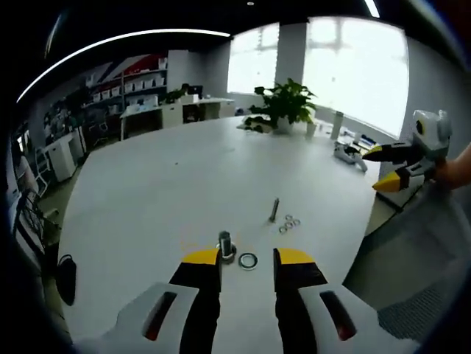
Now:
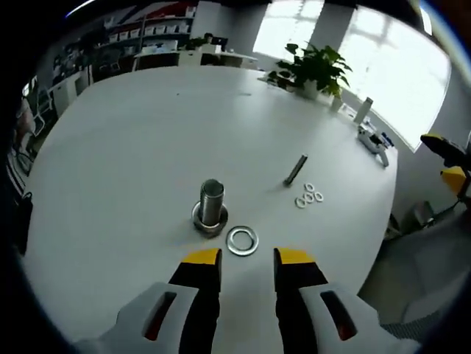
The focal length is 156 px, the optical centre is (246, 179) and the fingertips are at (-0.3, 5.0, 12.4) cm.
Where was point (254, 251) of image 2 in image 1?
[257, 266]
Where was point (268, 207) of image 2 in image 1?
[261, 238]
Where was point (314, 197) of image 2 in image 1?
[294, 223]
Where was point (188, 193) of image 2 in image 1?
[198, 240]
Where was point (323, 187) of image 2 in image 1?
[301, 213]
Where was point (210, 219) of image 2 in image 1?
[226, 252]
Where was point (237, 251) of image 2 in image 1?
[245, 268]
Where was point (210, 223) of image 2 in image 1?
[227, 254]
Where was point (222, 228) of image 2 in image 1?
[234, 256]
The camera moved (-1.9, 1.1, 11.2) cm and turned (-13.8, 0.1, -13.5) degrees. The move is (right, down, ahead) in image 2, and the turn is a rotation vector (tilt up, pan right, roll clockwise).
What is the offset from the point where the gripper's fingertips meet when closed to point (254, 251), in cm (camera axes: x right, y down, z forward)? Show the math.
In image 1: (257, 266)
Lens distortion: too large to triangulate
Estimated depth ≈ 15.7 cm
Right of the camera ≈ 0.9 cm
Down from the camera ≈ 7.8 cm
Offset = (right, down, depth) - fingertips = (0.9, 7.8, 15.7) - (-0.3, 5.0, 12.4) = (1.2, 2.8, 3.3) cm
Between the fingers? no
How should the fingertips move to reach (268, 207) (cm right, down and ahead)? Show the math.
In image 1: (261, 238)
Lens distortion: small
Corrected for the turn = (261, 238) rotated by (13.8, -0.1, 13.5) degrees = (251, 200)
Disparity in x = 251 - 268 = -17 px
Pixels from centre = 251 - 246 = 5 px
Depth = (focal length × move right - pixels from centre × move ahead) / disparity = (156 × (-1.9) - 5 × 11.2) / (-17) = (-296.4 - 56) / (-17) = -352.4 / (-17) = 20.7 cm
Right of the camera ≈ 3.1 cm
Down from the camera ≈ 3.8 cm
Offset = (right, down, depth) - fingertips = (3.1, 3.8, 20.7) - (-0.3, 5.0, 12.4) = (3.4, -1.2, 8.3) cm
Between the fingers? no
